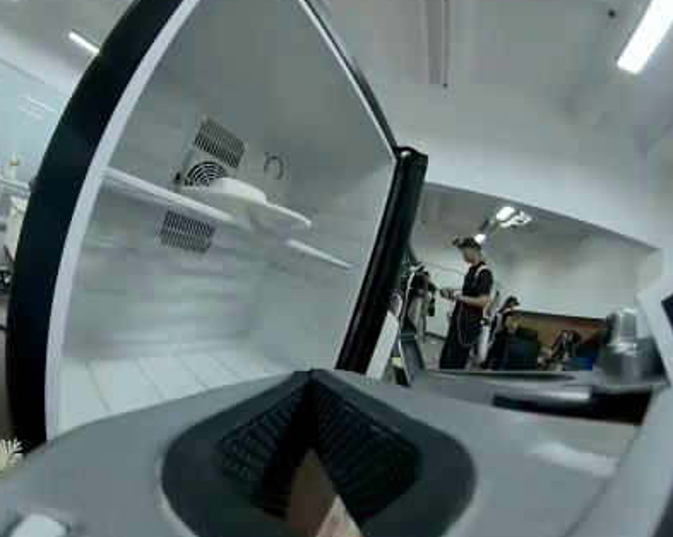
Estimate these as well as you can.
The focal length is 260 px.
Which is the far one, the point at column 483, row 132 or the point at column 360, row 219?
the point at column 483, row 132
What is the Euclidean distance between the point at column 365, row 23 and the point at column 360, row 219? (in centimeters)
roughly 291.5 cm
the depth at the point at column 339, row 448? (in centimeters)
roughly 8.7 cm
Tell me the distance between the camera and the point at column 365, row 23. (in centimeters)
roughly 200.5 cm
Report the depth difference of the point at column 540, row 351 with respect to the point at column 326, row 284. (in centimeters)
roughly 289.8 cm
How far is the point at column 326, row 284 located from the point at column 483, row 132? (in centimeters)
roughly 298.7 cm
